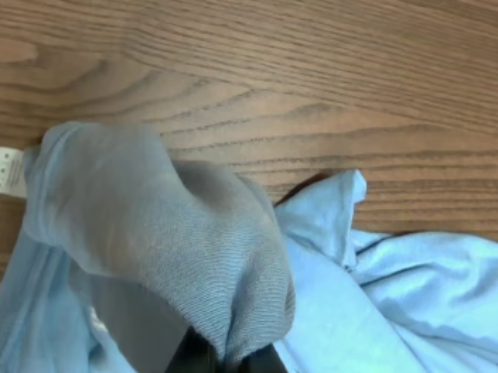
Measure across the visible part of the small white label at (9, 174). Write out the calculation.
Actual span ≈ 2.6 cm
Edge pixels: (6, 194), (15, 150)
Span in the image = sqrt((15 - 6)^2 + (194 - 150)^2) = 45 px
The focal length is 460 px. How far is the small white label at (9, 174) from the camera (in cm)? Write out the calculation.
Distance from the camera = focal length * actual span / span in the image = 460 * 2.6 / 45 = 26.6 cm
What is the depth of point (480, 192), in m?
0.343
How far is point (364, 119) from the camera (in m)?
0.318
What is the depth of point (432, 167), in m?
0.332
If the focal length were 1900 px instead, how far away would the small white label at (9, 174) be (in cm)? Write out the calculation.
Distance from the camera = focal length * actual span / span in the image = 1900 * 2.6 / 45 = 109.8 cm
